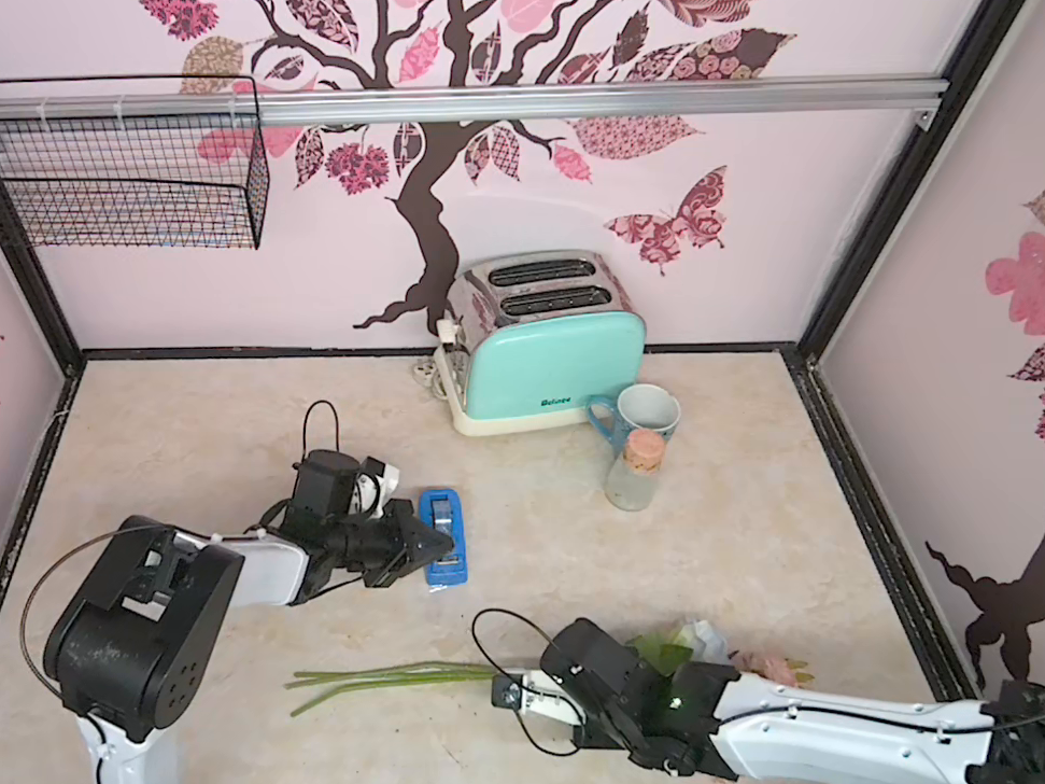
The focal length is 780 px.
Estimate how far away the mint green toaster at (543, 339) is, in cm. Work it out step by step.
Physical span ~ 24.6 cm
Edge pixels: (543, 250), (543, 428)
Span in the image = 428 - 250 = 178 px
Depth = focal length * physical span / span in the image = 780 * 24.6 / 178 = 107.8 cm
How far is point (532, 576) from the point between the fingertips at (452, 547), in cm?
12.2
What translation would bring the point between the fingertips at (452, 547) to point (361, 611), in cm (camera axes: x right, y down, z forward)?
-11.2, 8.1, 1.9
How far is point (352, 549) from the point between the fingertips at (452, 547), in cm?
14.8
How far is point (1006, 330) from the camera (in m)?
0.868
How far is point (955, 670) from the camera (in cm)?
96.3
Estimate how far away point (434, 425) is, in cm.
114.7
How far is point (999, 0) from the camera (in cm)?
84.9
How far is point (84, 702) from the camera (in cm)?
54.9
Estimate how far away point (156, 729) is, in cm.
52.0
